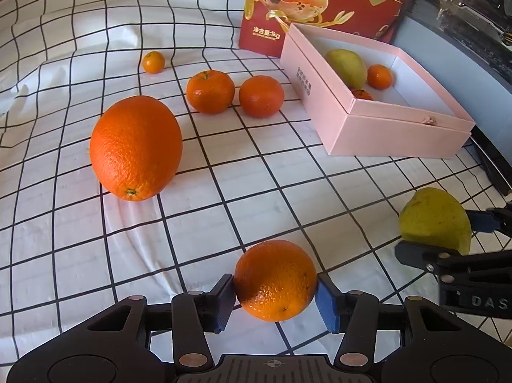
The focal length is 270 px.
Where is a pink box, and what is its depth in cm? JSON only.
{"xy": [417, 119], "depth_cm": 23.3}
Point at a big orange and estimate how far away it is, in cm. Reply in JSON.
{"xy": [136, 142], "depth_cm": 14.8}
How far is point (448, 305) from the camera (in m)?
0.122
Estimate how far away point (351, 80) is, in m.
0.299
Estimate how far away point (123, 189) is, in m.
0.158
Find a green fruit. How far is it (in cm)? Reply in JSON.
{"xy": [433, 217], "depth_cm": 17.5}
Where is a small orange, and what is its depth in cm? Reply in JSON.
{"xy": [275, 276], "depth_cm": 12.7}
